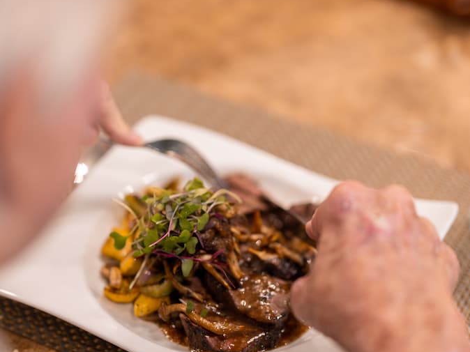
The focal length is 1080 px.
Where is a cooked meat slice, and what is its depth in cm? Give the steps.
Pixel: (229, 341)
Edges: (187, 336), (276, 343)
Size in the image = √((276 - 187)² + (343 - 336)²) = 89 px
Physical size ≈ 6.0 cm
Depth = focal length × physical size / size in the image = 1080 × 6.0 / 89 = 72.8 cm
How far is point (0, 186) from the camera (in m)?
0.511
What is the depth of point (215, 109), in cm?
99.6
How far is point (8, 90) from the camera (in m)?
0.480
